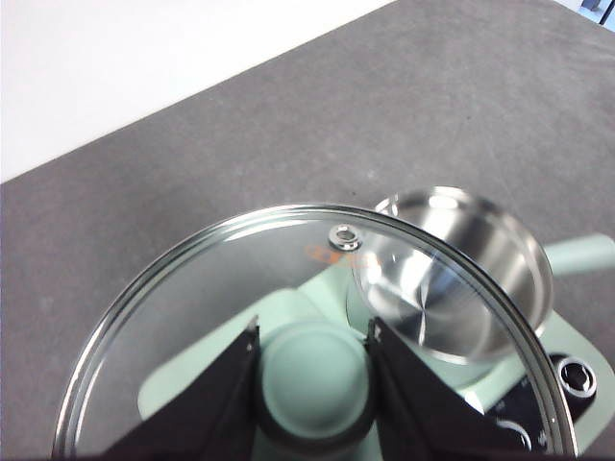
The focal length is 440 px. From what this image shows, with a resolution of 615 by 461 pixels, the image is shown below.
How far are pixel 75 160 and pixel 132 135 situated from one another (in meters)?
0.08

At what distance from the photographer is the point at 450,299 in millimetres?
171

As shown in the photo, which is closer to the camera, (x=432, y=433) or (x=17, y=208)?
(x=432, y=433)

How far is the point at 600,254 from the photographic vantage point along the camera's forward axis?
15.13 inches

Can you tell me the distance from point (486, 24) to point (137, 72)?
0.59 meters

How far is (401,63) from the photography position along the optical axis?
70.7cm

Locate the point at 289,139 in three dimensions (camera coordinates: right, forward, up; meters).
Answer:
(-0.035, 0.611, 0.128)

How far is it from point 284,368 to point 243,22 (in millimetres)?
623

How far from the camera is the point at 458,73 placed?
2.284 ft

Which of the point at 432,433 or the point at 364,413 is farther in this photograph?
the point at 364,413

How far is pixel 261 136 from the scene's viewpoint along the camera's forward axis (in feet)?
2.01

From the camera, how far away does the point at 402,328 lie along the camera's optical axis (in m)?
0.20

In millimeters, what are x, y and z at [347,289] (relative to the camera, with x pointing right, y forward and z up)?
(17, 231, -31)

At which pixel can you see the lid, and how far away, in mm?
(222, 289), 163 mm

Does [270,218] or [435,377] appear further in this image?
[270,218]

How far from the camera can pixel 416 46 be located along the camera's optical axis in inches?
28.83

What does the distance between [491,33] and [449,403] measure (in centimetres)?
82.3

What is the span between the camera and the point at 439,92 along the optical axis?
67.1cm
